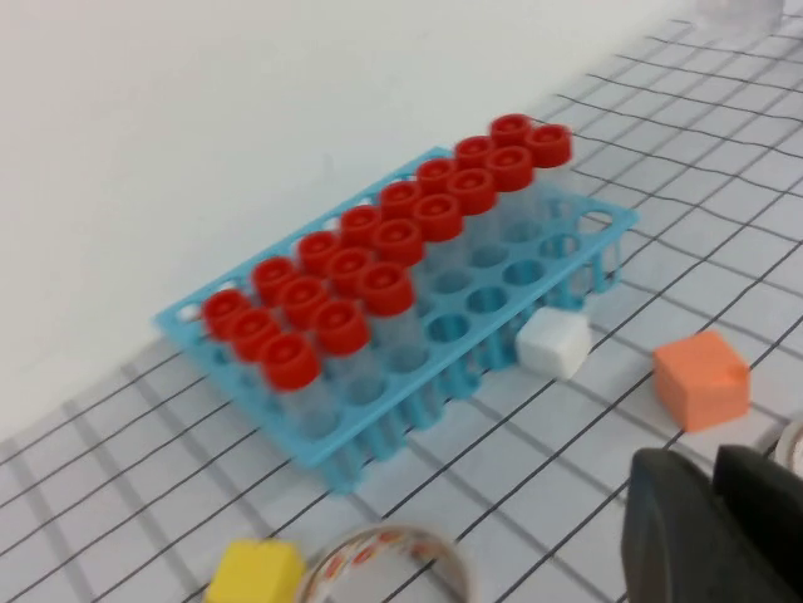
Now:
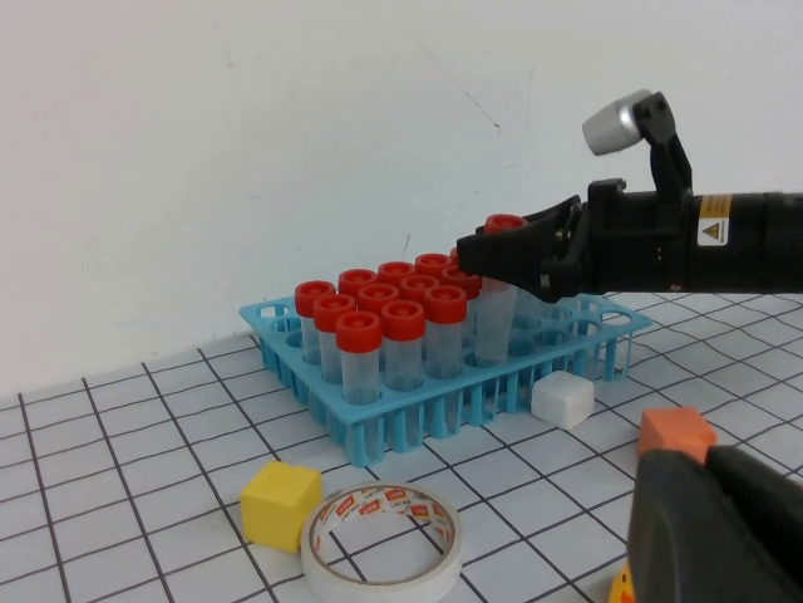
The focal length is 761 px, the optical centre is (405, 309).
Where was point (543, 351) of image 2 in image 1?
[520, 295]
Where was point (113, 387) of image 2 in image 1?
[40, 446]
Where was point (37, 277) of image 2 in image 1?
out of view
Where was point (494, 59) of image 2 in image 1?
out of view
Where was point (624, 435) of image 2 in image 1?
[634, 371]
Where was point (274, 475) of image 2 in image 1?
[240, 561]
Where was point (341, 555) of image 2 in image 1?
out of view
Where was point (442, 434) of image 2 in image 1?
[425, 423]
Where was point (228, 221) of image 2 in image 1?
[111, 215]
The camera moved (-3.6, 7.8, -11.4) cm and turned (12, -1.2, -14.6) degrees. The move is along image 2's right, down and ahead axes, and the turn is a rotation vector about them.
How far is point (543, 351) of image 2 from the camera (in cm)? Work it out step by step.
Match in image 1: (520, 295)
Lens distortion: small
Without the rotation = (520, 295) rotated by (-12, 1.2, 14.6) degrees = (518, 487)
Parallax in y = 487 - 351 = 136 px
Pixels from centre = 487 - 309 = 178 px
Depth = (focal length * move down - pixels from centre * move ahead) / parallax = (761 * 7.8 - 178 * (-11.4)) / 136 = (5935.8 - (-2029.2)) / 136 = 7965 / 136 = 58.6 cm
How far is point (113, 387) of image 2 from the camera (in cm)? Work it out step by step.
Match in image 1: (40, 446)
Lens distortion: small
Without the rotation = (40, 446) rotated by (-12, 1.2, 14.6) degrees = (-2, 514)
Parallax in y = 514 - 387 = 127 px
Pixels from centre = 514 - 309 = 205 px
Depth = (focal length * move down - pixels from centre * move ahead) / parallax = (761 * 7.8 - 205 * (-11.4)) / 127 = (5935.8 - (-2337)) / 127 = 8272.8 / 127 = 65.1 cm
